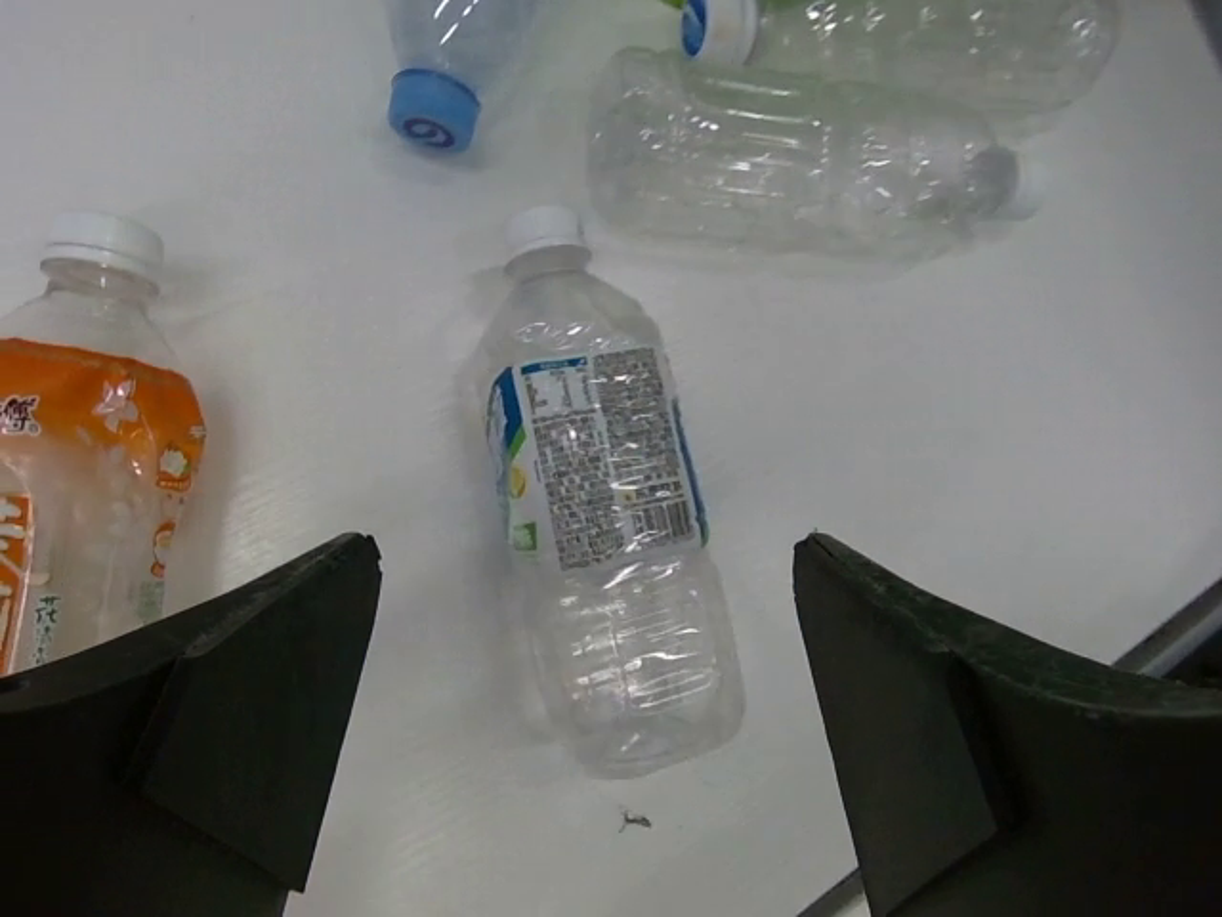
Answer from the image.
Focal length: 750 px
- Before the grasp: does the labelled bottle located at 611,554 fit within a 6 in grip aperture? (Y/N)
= Y
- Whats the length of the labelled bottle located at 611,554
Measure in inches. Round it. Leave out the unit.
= 8
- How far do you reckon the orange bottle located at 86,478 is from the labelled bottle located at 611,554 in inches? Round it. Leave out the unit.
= 6
